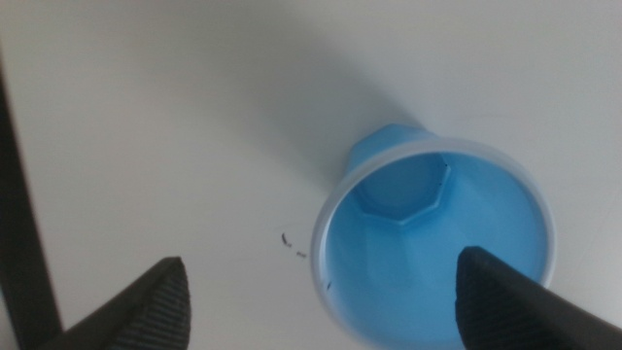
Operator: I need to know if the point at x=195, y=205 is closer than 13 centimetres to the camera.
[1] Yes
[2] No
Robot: 2
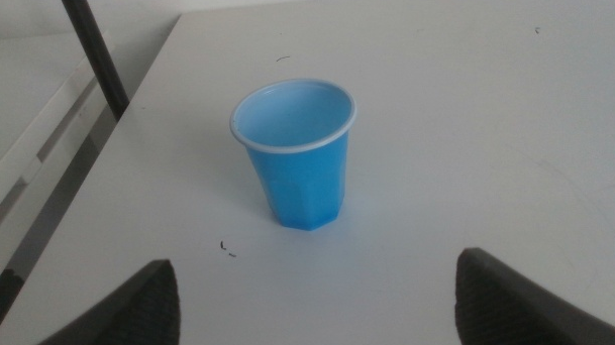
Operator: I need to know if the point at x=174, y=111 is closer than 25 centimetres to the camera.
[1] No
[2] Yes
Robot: 1
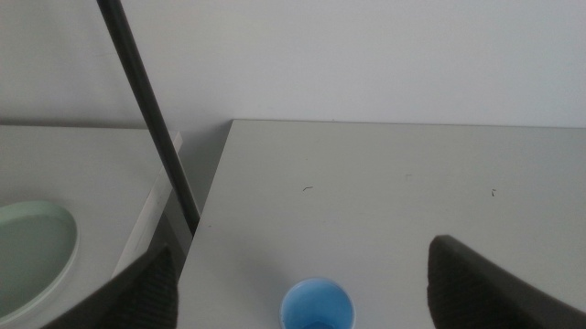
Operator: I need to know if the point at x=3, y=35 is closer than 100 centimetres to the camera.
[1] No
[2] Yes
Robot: 2
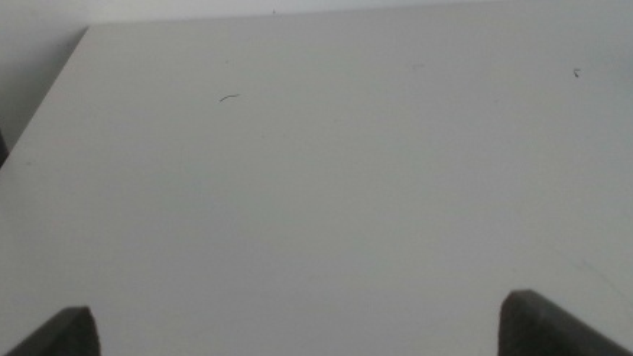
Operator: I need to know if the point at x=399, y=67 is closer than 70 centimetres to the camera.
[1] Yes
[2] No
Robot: 1
